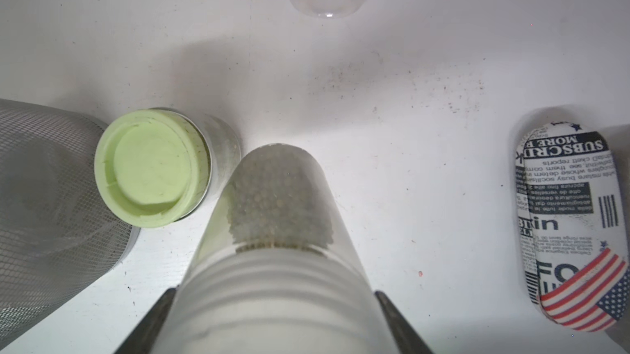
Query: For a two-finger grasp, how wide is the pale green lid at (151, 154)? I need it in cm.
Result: 8.3 cm
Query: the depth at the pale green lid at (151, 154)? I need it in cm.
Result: 20.1 cm
